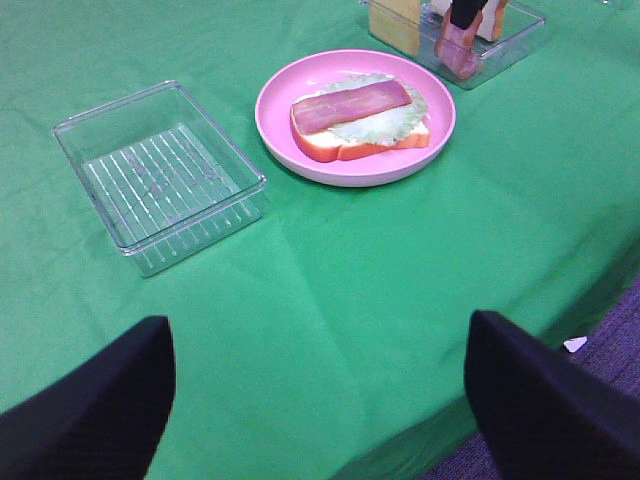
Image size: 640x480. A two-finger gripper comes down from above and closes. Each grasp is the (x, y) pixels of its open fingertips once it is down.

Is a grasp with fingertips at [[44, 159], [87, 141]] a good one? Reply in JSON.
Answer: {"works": false, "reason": "finger_hits_object"}

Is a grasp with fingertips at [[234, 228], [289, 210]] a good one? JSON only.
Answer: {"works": false, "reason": "finger_hits_object"}

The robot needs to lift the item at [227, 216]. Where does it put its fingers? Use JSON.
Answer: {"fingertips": [[202, 165], [245, 142]]}

